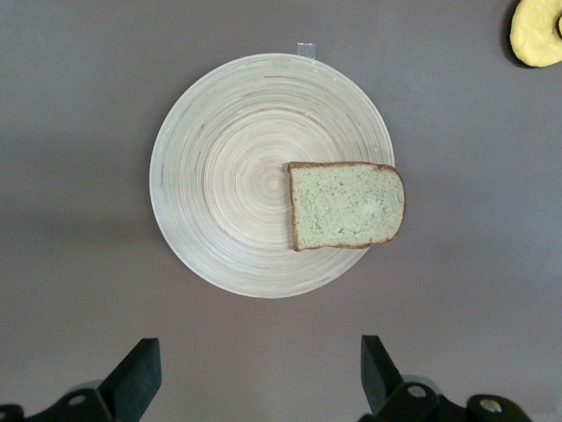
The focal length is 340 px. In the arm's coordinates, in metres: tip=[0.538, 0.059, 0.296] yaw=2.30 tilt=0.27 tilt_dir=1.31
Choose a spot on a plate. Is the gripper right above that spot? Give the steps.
Plate: at (264, 112)
Where the gripper would land: (241, 194)
Gap right in the picture ≈ 0.033 m
Gap up in the picture ≈ 0.102 m
Picture right, in the arm's axes = (cos(yaw), sin(yaw)) = (cos(2.30), sin(2.30)) = (-0.666, 0.746)
Picture up, in the arm's axes = (-sin(yaw), cos(yaw)) = (-0.746, -0.666)
Move = gap right * picture right + gap up * picture up = 0.033 * (-0.666, 0.746) + 0.102 * (-0.746, -0.666) = (-0.098, -0.043) m
Goal = tip + move = (0.538, 0.059) + (-0.098, -0.043) = (0.440, 0.016) m
Distance to move = sqrt((-0.098)^2 + (-0.043)^2) = 0.107 m
Lined up (within 0.02 m)? 0.107 >= 0.02, so no
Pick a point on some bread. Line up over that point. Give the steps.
Bread: at (348, 204)
Where the gripper would land: (241, 194)
Gap right in the picture ≈ 0.132 m
Gap up in the picture ≈ -0.011 m
Picture right, in the arm's axes = (cos(yaw), sin(yaw)) = (cos(2.30), sin(2.30)) = (-0.666, 0.746)
Picture up, in the arm's axes = (-sin(yaw), cos(yaw)) = (-0.746, -0.666)
Move = gap right * picture right + gap up * picture up = 0.132 * (-0.666, 0.746) + (-0.011) * (-0.746, -0.666) = (-0.080, 0.106) m
Goal = tip + move = (0.538, 0.059) + (-0.080, 0.106) = (0.458, 0.165) m
Distance to move = sqrt((-0.080)^2 + 0.106^2) = 0.133 m
Lined up before moving (within 0.02 m)? 0.133 >= 0.02, so no
